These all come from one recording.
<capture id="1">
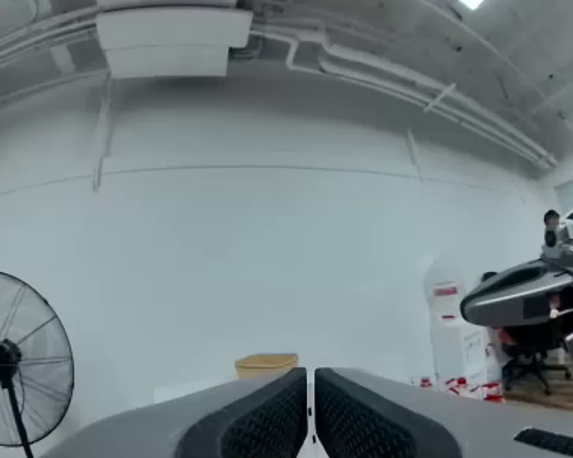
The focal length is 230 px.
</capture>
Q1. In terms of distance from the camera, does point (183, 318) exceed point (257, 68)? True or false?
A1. False.

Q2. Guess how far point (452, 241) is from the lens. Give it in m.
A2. Approx. 1.84 m.

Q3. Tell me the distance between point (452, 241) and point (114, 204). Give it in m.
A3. Approx. 2.73 m.

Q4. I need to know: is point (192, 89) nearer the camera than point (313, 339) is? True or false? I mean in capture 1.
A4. False.

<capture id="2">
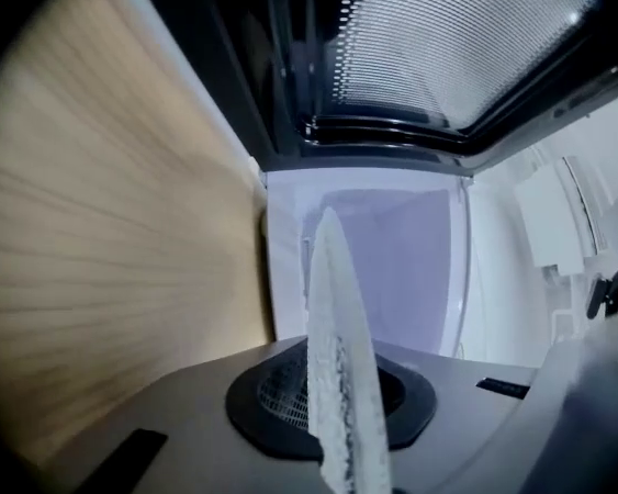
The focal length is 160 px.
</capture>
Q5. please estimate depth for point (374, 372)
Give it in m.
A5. Approx. 0.06 m.

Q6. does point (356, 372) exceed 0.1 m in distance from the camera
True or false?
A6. False.

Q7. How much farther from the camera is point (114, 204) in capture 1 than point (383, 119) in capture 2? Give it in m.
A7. 1.20 m.

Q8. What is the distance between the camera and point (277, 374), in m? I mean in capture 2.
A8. Approx. 0.06 m.

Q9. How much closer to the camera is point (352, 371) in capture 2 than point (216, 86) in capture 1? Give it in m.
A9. 1.68 m.

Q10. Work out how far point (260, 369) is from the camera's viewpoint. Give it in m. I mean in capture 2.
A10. Approx. 0.06 m.

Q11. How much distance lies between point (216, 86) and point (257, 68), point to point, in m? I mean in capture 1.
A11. Approx. 0.44 m.

